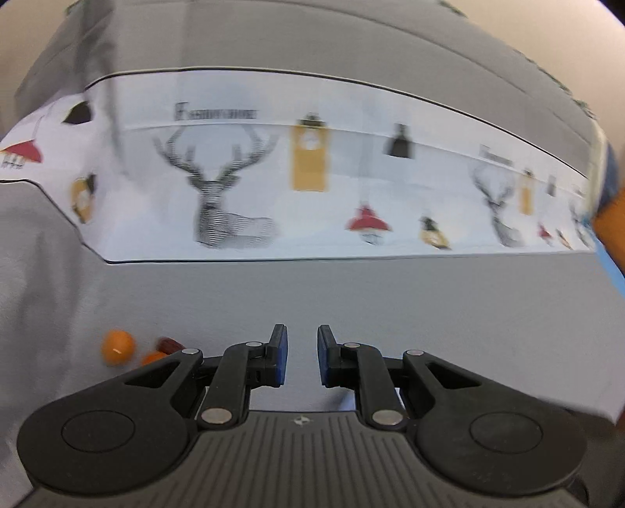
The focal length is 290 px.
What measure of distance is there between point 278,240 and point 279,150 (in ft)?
0.491

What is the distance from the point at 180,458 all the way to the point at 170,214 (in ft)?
1.389

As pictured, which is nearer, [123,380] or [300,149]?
[123,380]

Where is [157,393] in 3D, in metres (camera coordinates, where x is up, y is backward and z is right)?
(-0.036, -0.066, -0.039)

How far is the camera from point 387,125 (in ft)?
1.534

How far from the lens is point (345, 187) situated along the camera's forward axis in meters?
0.483

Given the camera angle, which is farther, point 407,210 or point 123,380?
point 407,210

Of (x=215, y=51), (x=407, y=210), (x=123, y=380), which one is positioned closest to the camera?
(x=123, y=380)

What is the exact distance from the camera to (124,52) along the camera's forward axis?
29.3 cm

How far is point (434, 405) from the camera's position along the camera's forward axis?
6.2 cm

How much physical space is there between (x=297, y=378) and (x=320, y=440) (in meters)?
0.256

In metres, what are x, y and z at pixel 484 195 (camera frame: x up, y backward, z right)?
(0.153, -0.569, 0.418)

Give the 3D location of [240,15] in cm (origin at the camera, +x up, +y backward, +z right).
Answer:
(38.7, -32.8, -10.1)

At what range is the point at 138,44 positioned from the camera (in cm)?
29.7

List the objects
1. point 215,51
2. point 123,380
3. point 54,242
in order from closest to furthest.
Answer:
point 123,380 → point 54,242 → point 215,51

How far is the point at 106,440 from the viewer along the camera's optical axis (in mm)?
43

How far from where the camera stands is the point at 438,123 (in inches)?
19.16

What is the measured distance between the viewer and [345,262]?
0.430 meters

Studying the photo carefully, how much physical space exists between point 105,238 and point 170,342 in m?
0.202

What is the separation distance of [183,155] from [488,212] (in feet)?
2.124

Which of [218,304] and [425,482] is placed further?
[218,304]

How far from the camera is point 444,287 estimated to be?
0.433 metres

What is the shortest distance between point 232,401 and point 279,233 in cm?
38.3
